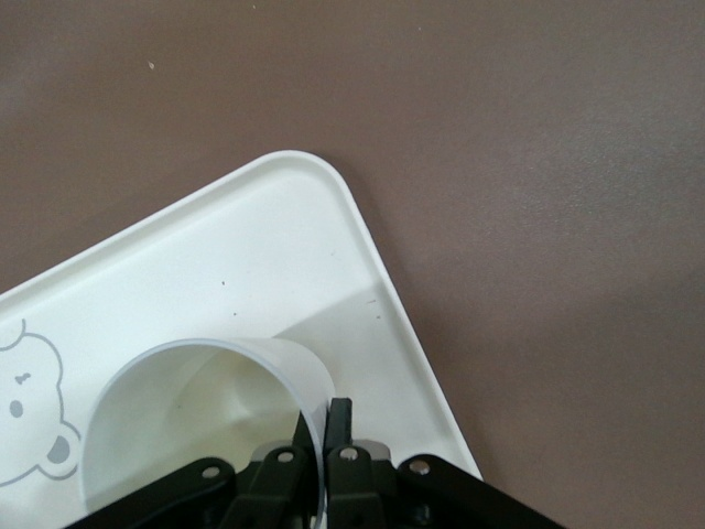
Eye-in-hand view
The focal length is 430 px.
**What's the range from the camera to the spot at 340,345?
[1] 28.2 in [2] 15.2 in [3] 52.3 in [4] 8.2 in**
[4]

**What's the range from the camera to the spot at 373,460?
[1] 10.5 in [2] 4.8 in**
[2]

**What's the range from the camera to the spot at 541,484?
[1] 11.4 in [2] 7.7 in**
[2]

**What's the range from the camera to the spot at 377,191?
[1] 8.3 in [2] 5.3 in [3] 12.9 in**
[1]

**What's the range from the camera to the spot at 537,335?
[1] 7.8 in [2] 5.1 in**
[1]

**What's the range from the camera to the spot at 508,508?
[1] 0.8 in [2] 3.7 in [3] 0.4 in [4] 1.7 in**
[2]

